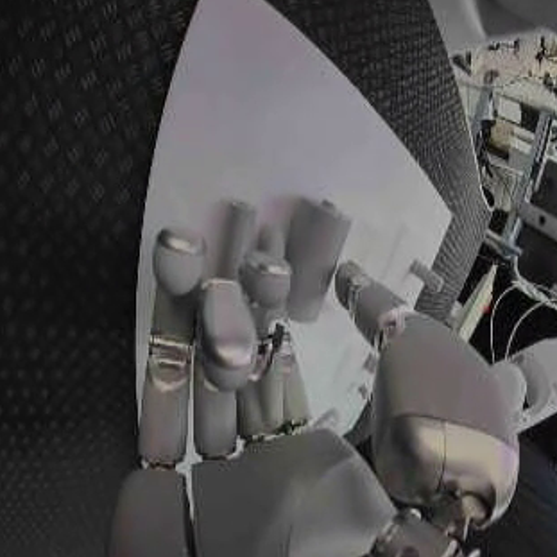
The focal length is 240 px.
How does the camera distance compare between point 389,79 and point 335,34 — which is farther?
point 389,79

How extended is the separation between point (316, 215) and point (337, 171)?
4.2 centimetres

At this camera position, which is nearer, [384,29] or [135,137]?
[135,137]

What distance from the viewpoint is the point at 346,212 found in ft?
0.561

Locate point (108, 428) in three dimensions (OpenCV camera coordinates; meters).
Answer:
(-0.121, 0.080, 0.132)

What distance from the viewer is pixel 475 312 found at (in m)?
1.053

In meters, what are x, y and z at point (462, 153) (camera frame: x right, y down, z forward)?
(0.253, -0.147, 0.256)

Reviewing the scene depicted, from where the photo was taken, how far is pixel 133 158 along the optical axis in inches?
3.67

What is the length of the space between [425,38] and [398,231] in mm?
152

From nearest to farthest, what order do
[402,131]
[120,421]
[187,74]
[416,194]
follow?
[187,74] → [120,421] → [402,131] → [416,194]

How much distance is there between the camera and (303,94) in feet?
0.386

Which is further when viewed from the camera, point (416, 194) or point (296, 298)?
point (416, 194)

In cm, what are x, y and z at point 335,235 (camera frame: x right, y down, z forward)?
(3.2, -1.9, 13.1)

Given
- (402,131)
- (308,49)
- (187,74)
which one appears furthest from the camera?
(402,131)

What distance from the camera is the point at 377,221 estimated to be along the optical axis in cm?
19.6

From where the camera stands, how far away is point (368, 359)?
0.290 meters

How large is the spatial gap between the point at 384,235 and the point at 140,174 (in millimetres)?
198

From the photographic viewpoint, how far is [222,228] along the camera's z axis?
12.6 centimetres

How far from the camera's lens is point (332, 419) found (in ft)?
1.017

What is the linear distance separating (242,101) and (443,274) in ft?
1.473

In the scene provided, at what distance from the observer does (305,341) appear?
20.8cm

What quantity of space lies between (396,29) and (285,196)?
0.133 meters

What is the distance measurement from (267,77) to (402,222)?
178 millimetres
